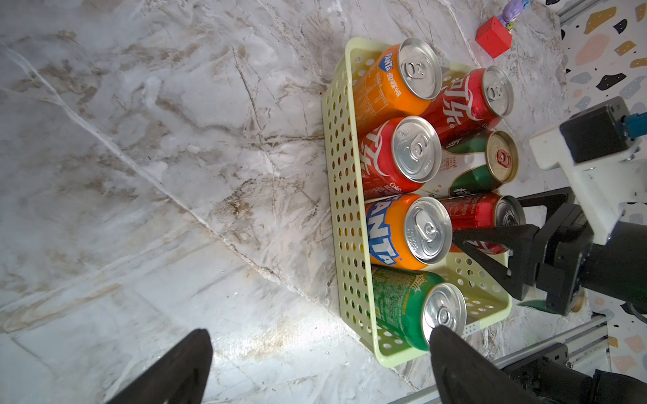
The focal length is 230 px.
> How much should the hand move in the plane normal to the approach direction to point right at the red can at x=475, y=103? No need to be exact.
To center the red can at x=475, y=103 on the tool axis, the gripper moves 0.17 metres right and 0.07 metres up.
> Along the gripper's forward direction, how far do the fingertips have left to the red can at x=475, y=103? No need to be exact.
0.21 metres or so.
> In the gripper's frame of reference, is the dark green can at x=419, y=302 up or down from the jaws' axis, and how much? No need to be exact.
The TCP, moving up or down in the gripper frame to center on the dark green can at x=419, y=302, needs to go 0.06 metres down.
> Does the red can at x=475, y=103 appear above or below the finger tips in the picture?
The red can at x=475, y=103 appears above the finger tips in the picture.
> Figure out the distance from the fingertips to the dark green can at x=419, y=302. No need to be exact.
About 0.13 metres from the dark green can at x=419, y=302.
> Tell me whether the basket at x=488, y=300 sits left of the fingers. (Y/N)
N.
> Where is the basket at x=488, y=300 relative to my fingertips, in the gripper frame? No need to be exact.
Measured from the fingertips in the gripper's own frame, the basket at x=488, y=300 lies 0.22 metres right, 0.15 metres down and 0.15 metres forward.
